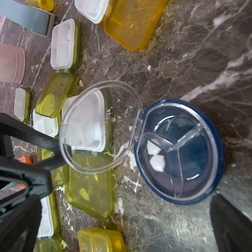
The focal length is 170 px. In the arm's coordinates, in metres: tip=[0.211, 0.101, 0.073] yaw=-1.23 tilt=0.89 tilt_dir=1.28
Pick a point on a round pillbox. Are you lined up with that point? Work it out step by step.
Round pillbox: at (178, 152)
Where the gripper would land if it went straight down: (176, 175)
Offset right in the picture ≈ -0.001 m
Offset up in the picture ≈ 0.016 m
Picture right, in the arm's axes = (cos(yaw), sin(yaw)) = (cos(-1.23), sin(-1.23)) = (0.334, -0.942)
Picture up, in the arm's axes = (-sin(yaw), cos(yaw)) = (0.942, 0.334)
Move = offset right × picture right + offset up × picture up = -0.001 × (0.334, -0.942) + 0.016 × (0.942, 0.334) = (0.015, 0.006) m
Goal = tip + move = (0.211, 0.101) + (0.015, 0.006) = (0.226, 0.107) m
Length of the move = √(0.015² + 0.006²) = 0.016 m
Lined up (within 0.02 m)? 0.016 < 0.02, so yes
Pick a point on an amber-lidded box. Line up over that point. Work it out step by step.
Amber-lidded box: at (135, 5)
Where the gripper would land if it went straight down: (176, 175)
Offset right in the picture ≈ -0.053 m
Offset up in the picture ≈ 0.149 m
Picture right, in the arm's axes = (cos(yaw), sin(yaw)) = (cos(-1.23), sin(-1.23)) = (0.334, -0.942)
Picture up, in the arm's axes = (-sin(yaw), cos(yaw)) = (0.942, 0.334)
Move = offset right × picture right + offset up × picture up = -0.053 × (0.334, -0.942) + 0.149 × (0.942, 0.334) = (0.123, 0.100) m
Goal = tip + move = (0.211, 0.101) + (0.123, 0.100) = (0.334, 0.201) m
Length of the move = √(0.123² + 0.100²) = 0.159 m
Lined up to begin with (within 0.02 m)? 0.159 ≥ 0.02, so no
